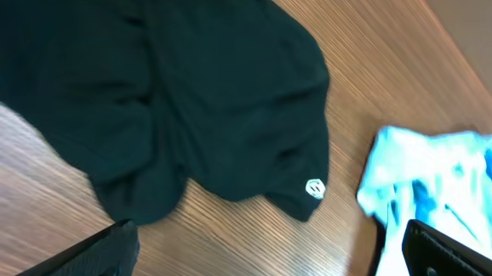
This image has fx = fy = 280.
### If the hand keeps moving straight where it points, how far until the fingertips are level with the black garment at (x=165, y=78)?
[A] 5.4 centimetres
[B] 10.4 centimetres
[B] 10.4 centimetres

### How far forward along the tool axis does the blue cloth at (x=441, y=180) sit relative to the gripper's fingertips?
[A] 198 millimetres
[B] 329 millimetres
[A] 198 millimetres

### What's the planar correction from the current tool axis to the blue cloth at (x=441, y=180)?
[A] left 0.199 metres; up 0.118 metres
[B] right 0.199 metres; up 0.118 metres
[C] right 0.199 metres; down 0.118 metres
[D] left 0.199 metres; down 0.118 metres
[C] right 0.199 metres; down 0.118 metres

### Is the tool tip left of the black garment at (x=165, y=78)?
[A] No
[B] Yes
[A] No

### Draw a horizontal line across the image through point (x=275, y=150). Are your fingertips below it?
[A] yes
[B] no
[A] yes

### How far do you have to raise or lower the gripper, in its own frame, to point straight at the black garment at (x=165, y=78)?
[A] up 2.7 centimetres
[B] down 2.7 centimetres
[A] up 2.7 centimetres

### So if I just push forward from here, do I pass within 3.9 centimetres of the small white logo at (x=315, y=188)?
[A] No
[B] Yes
[A] No

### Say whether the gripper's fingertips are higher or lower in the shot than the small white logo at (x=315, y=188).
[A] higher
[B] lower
[B] lower

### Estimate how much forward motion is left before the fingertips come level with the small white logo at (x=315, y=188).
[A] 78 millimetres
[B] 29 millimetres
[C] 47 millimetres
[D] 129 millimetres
[D] 129 millimetres

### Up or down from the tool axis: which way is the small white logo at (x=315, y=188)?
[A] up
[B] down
[B] down

